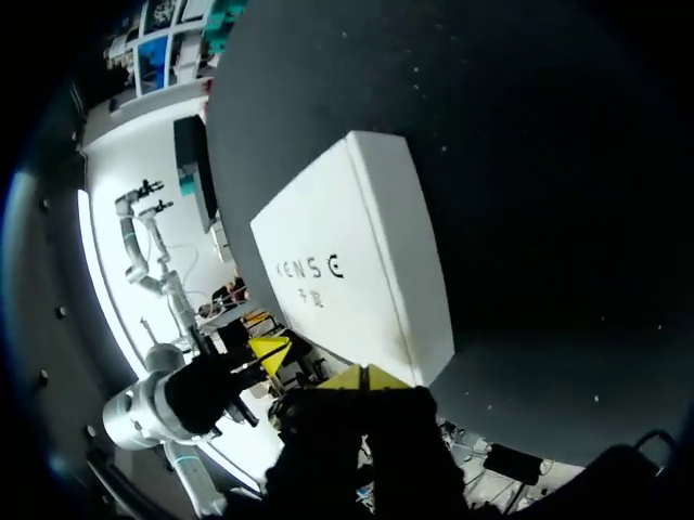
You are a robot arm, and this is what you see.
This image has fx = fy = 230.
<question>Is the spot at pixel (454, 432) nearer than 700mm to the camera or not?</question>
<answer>nope</answer>
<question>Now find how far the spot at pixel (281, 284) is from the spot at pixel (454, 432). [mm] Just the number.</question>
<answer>1099</answer>
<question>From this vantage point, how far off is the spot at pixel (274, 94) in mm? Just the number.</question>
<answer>171</answer>
